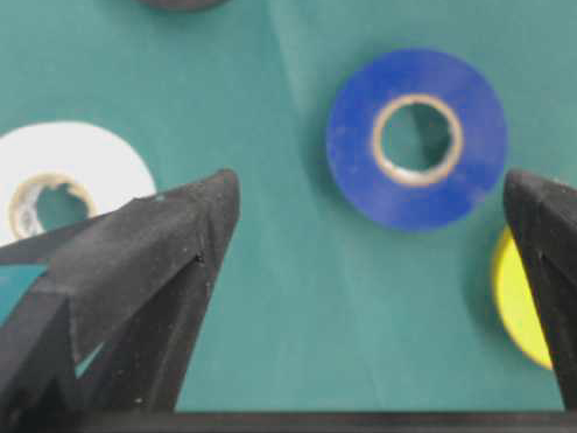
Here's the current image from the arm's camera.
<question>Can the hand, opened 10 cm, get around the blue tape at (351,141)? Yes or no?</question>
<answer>yes</answer>
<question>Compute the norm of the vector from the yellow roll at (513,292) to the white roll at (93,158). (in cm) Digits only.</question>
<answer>18.3</answer>
